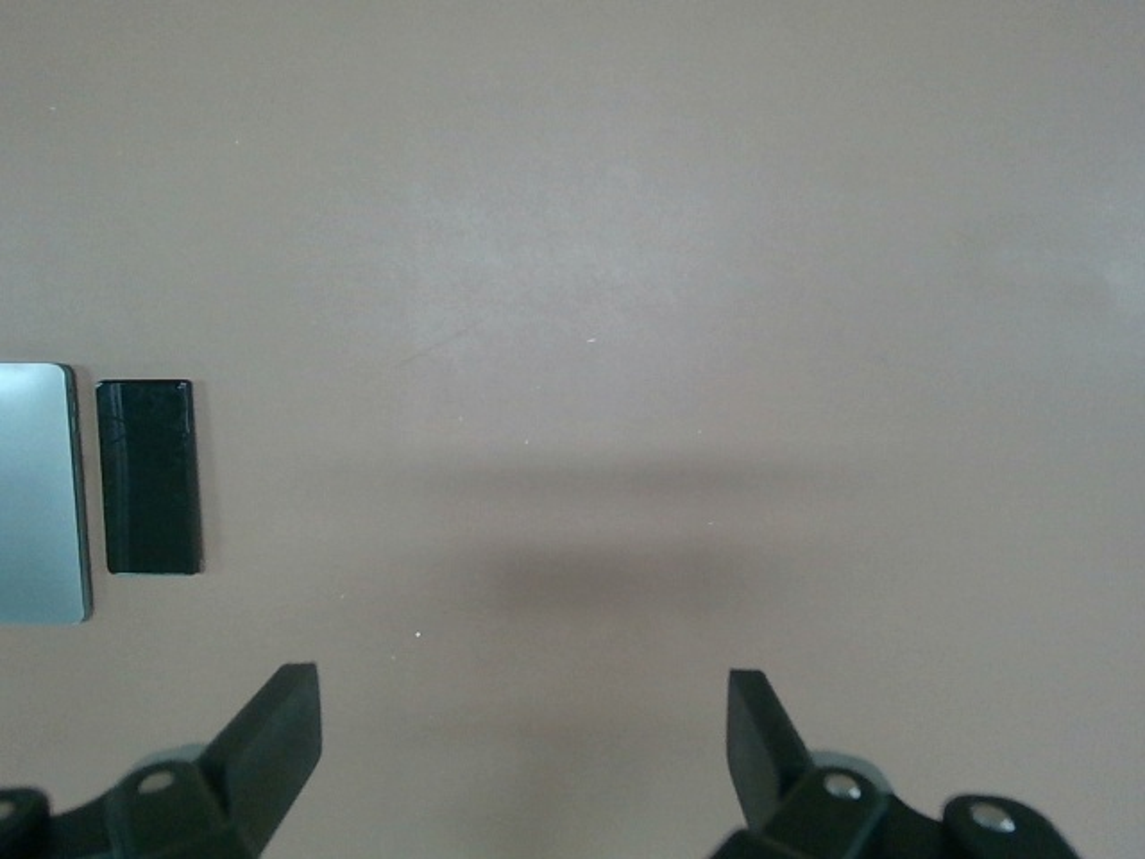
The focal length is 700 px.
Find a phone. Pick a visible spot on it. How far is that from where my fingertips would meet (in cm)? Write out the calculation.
Where the fingertips would meet: pixel (531, 684), depth ≈ 16.4 cm
Phone: pixel (149, 460), depth ≈ 54.9 cm
Ahead = object depth − fingertip depth = 54.9 − 16.4 = 38.5 cm
Right of the fingertips ≈ -33.1 cm
Down from the fingertips ≈ -3.7 cm
Total distance = √(ahead² + right² + down²) = √(38.5² + (-33.1)² + (-3.7)²) = 50.9 cm
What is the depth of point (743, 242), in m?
0.536
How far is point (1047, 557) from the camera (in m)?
0.565
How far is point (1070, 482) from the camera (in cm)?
55.8
